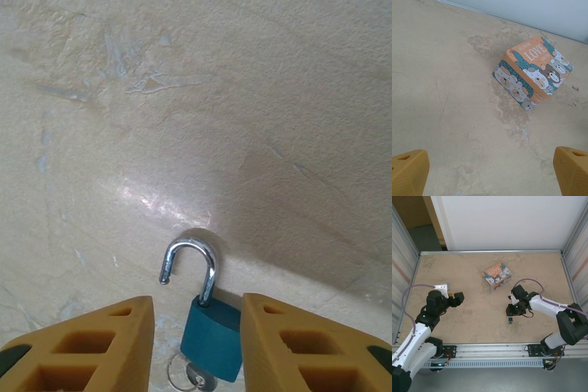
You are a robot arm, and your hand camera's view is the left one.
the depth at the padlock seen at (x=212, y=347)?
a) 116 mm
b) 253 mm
a
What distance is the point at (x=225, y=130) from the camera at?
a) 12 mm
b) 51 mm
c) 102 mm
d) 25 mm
c
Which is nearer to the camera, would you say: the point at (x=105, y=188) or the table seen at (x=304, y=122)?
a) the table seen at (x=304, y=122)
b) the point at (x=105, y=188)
a
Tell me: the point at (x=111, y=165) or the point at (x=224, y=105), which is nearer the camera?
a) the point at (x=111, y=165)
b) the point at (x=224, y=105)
b
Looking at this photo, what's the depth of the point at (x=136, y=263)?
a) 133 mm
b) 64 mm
a
